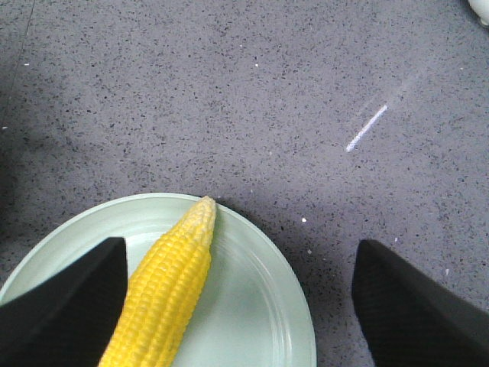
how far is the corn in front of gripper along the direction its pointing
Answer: 0.088 m
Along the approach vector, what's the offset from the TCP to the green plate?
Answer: 0.099 m
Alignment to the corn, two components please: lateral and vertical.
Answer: Left by 0.046 m, down by 0.073 m
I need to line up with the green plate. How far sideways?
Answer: Right by 0.004 m
